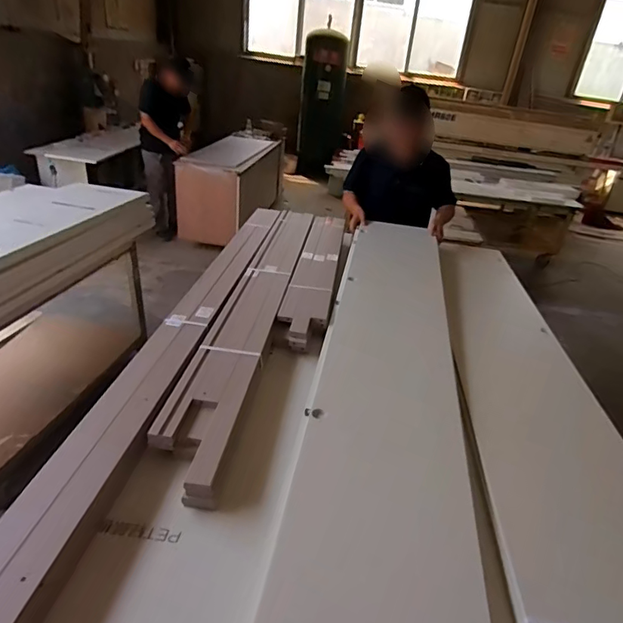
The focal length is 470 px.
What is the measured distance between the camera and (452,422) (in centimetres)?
103.6

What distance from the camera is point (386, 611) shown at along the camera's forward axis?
0.690 meters

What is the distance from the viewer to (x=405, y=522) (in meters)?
0.787

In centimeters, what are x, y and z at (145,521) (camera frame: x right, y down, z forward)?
(-29.0, 37.1, 81.9)

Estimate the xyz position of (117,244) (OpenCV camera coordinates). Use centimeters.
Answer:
(-89.6, -30.5, 223.9)

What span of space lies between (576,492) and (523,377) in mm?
319

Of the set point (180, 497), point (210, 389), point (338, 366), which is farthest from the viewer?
point (338, 366)

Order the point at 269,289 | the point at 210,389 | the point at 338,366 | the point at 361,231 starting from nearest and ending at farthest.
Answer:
1. the point at 210,389
2. the point at 338,366
3. the point at 269,289
4. the point at 361,231

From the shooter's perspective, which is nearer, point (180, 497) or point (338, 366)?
point (180, 497)

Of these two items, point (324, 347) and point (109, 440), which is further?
point (324, 347)

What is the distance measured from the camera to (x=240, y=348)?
1208 millimetres

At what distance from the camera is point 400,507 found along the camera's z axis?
809 millimetres

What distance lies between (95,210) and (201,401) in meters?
1.324

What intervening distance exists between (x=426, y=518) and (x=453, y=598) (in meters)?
0.130

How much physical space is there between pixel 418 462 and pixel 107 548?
0.577m

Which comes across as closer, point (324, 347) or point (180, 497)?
point (180, 497)

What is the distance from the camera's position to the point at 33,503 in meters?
0.749

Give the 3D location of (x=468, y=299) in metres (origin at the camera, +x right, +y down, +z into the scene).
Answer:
(0.599, -0.043, 1.762)

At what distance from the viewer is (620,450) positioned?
100.5 centimetres

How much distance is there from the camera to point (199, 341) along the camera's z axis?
1.214 m

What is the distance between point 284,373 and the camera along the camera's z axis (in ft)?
4.002

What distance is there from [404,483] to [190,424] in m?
0.446

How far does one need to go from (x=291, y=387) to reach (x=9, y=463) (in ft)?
4.104
